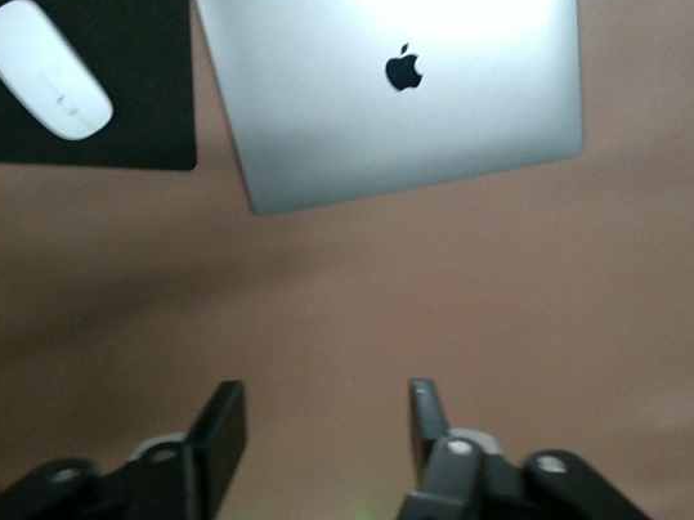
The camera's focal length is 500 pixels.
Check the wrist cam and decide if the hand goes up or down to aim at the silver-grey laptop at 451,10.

up

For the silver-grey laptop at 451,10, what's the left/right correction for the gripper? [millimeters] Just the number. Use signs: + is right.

85

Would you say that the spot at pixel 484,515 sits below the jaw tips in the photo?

yes

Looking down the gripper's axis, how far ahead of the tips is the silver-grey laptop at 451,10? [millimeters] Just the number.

263

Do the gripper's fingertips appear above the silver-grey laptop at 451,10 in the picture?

no

